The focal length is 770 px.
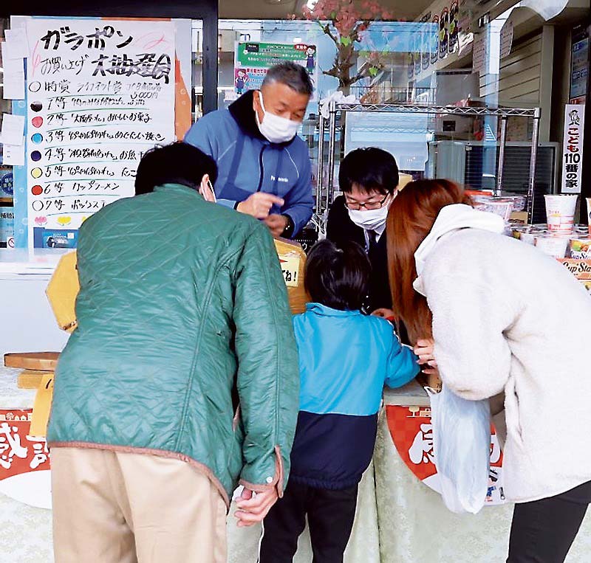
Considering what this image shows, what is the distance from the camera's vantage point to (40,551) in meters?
2.24

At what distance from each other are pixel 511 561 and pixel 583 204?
190 inches

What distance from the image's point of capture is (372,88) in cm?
622

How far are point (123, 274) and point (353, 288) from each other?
0.70m

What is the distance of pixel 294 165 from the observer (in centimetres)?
324

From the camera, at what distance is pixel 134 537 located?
5.08ft

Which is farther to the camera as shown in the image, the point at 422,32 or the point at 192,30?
the point at 422,32

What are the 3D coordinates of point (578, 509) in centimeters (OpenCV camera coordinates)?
(62, 50, 169)

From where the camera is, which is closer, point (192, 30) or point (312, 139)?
point (192, 30)

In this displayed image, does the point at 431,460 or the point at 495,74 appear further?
the point at 495,74

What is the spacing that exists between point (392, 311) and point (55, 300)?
1005 mm

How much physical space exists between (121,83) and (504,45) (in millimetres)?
4162

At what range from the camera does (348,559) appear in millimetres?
2275

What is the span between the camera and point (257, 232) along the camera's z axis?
5.28 feet

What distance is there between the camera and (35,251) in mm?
3842

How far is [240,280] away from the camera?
5.11ft

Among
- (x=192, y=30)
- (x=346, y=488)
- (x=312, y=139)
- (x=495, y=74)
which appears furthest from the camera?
(x=495, y=74)

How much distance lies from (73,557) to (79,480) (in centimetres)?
19

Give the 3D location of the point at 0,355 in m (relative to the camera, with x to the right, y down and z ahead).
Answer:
(-1.22, 0.30, 3.19)

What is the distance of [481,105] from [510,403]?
5258 mm

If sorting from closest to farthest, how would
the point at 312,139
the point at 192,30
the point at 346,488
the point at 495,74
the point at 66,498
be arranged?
the point at 66,498, the point at 346,488, the point at 192,30, the point at 312,139, the point at 495,74

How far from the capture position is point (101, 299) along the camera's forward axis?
151cm

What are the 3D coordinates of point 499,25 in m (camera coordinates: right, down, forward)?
(1.78, -2.24, 6.76)
